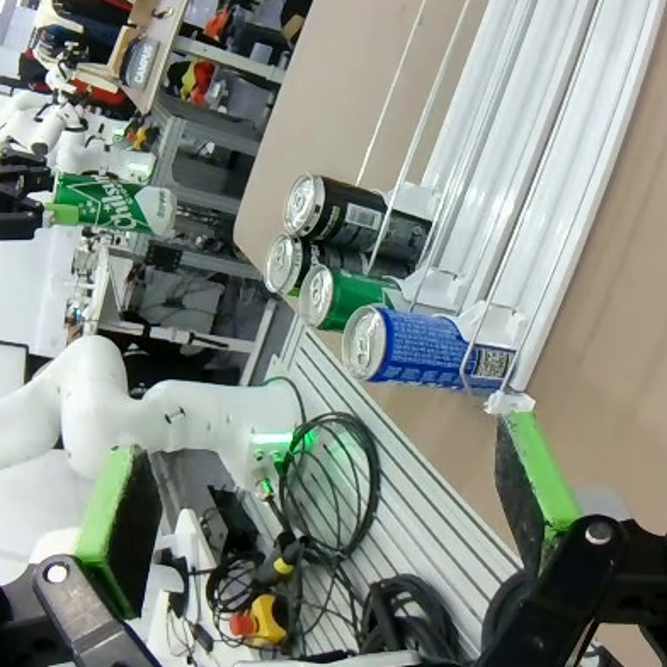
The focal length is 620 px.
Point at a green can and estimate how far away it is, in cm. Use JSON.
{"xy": [85, 199], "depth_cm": 58.1}
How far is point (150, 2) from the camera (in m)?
2.429
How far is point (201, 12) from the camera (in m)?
4.177
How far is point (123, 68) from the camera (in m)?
2.541
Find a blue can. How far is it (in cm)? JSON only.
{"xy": [388, 344], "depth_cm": 40.6}
